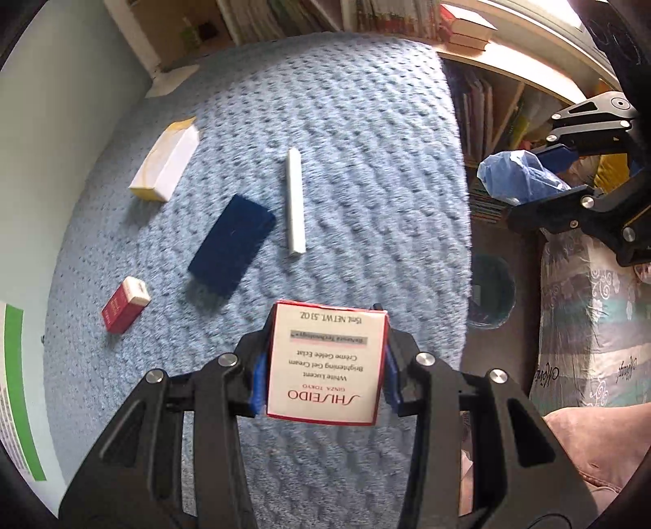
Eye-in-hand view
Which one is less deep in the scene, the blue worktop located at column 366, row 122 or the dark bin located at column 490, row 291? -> blue worktop
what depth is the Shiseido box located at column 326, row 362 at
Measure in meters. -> 0.078
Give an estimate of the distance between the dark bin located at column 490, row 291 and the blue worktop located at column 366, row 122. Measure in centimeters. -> 78.3
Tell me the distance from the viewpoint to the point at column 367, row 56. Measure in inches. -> 12.9
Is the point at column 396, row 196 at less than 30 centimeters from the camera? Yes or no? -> Yes.
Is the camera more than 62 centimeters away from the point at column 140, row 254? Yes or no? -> No.
